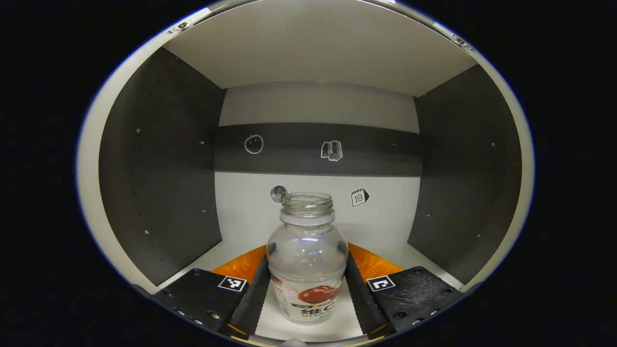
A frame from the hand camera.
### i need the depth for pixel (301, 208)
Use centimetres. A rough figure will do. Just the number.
10

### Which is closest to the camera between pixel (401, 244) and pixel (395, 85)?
pixel (395, 85)

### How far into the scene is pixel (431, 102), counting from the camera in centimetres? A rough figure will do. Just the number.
22

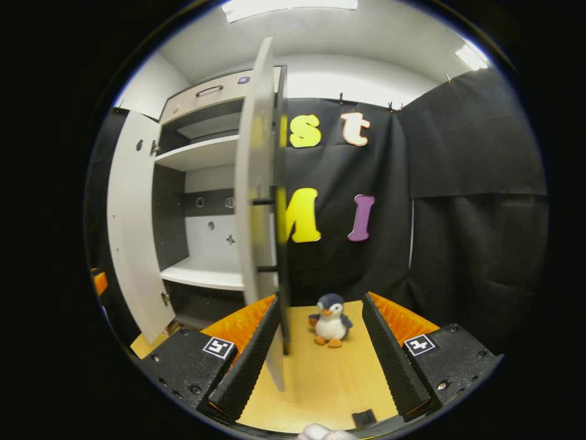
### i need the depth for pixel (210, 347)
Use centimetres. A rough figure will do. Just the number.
6

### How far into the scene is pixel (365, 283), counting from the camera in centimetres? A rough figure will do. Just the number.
107

